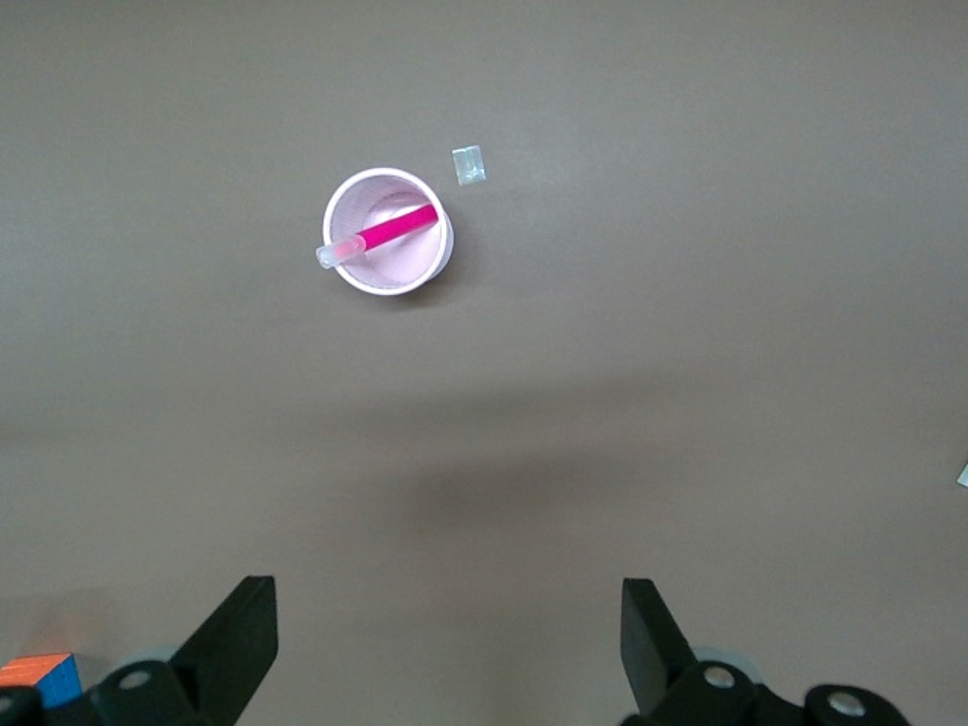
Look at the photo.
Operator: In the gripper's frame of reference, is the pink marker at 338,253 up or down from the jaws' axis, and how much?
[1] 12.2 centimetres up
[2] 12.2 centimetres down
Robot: 1
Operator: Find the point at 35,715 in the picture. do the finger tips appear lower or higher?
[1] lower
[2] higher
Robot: 2
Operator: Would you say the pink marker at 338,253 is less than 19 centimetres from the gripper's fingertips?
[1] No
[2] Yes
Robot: 1
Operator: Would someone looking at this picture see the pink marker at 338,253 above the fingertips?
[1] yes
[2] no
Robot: 1
